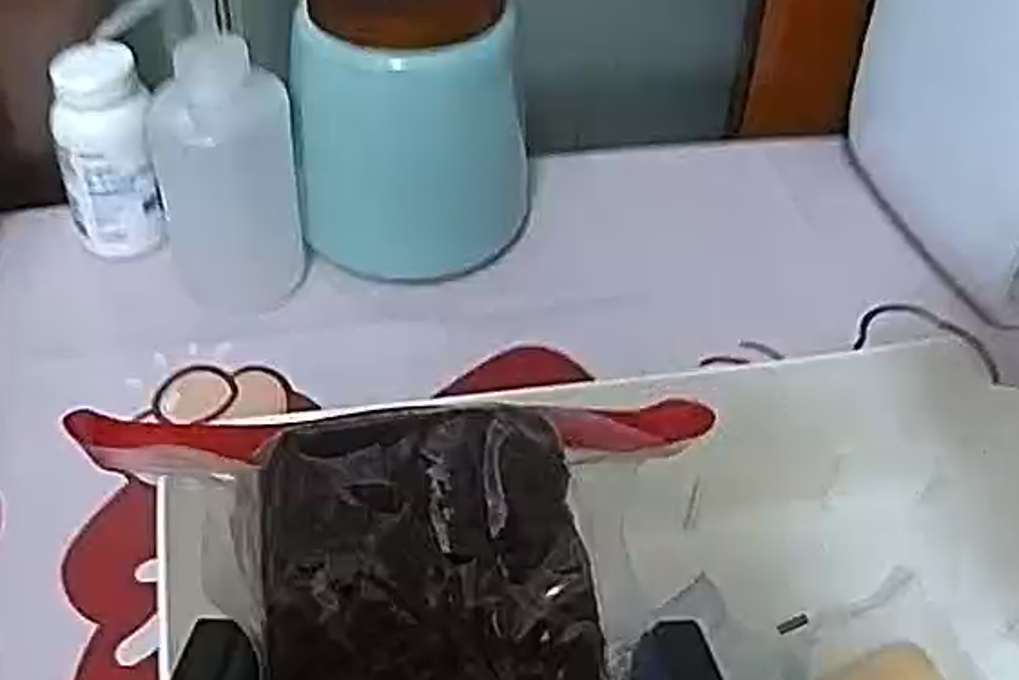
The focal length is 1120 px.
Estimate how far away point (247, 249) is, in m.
0.490
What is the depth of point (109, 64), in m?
0.477
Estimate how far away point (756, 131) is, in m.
0.641
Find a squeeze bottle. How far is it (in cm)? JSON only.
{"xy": [222, 178], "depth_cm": 46.0}
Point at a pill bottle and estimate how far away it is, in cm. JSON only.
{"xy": [104, 151], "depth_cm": 48.6}
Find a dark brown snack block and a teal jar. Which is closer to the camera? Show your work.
Dark brown snack block: pixel (430, 595), depth ≈ 12.5 cm
Teal jar: pixel (412, 115), depth ≈ 45.6 cm
Comparison: 12.5 < 45.6
Closer: dark brown snack block
